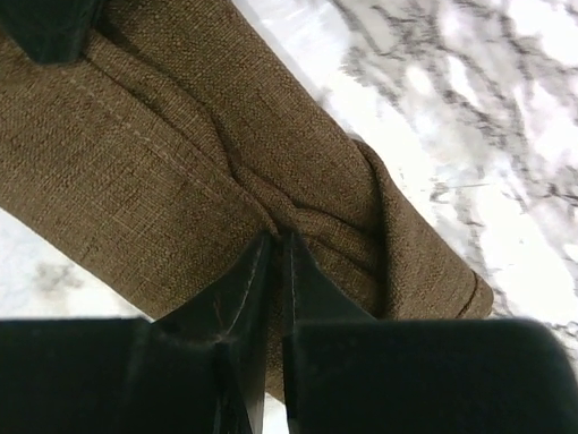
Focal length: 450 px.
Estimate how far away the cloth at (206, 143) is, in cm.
13.8
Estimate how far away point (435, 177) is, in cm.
15.7
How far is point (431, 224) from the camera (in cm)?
16.3
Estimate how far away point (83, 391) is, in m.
0.031
